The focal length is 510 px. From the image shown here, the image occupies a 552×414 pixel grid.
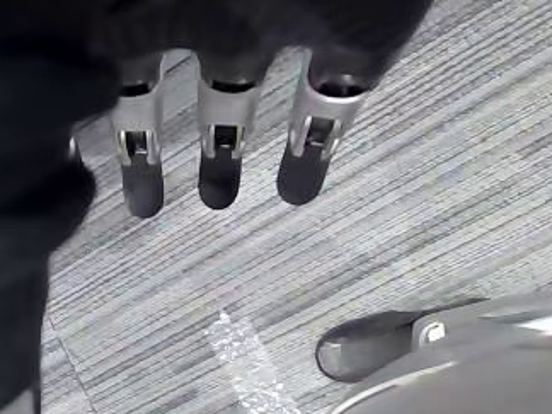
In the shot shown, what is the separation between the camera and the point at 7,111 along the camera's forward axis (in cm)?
4.9

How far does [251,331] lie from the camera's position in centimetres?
57.0

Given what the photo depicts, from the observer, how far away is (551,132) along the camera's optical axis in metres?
0.570

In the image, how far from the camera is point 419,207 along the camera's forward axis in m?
0.568

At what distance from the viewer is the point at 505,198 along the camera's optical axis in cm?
56.4

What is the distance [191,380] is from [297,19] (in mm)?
544

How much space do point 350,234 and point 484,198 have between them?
135 millimetres

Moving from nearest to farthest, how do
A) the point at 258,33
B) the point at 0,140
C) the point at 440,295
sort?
the point at 0,140, the point at 258,33, the point at 440,295

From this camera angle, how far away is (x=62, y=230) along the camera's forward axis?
0.194 ft

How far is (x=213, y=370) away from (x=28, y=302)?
0.542 meters

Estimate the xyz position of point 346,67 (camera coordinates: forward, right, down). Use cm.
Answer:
(11.4, 1.4, -2.8)

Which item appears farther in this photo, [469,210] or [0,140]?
[469,210]

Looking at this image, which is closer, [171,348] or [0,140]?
[0,140]

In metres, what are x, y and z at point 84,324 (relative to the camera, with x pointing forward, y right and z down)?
(0.594, -0.237, 0.144)

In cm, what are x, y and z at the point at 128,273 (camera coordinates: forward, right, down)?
(59.7, -17.9, 7.9)

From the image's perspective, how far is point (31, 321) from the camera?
0.060 meters

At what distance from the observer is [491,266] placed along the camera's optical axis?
1.822 feet

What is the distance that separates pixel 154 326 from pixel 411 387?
446 millimetres

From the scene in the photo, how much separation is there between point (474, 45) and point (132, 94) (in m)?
0.533

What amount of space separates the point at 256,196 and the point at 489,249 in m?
0.244

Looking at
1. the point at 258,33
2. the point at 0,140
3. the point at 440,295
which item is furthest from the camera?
the point at 440,295

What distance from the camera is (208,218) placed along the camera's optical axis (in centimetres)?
59.4

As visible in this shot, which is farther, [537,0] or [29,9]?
[537,0]
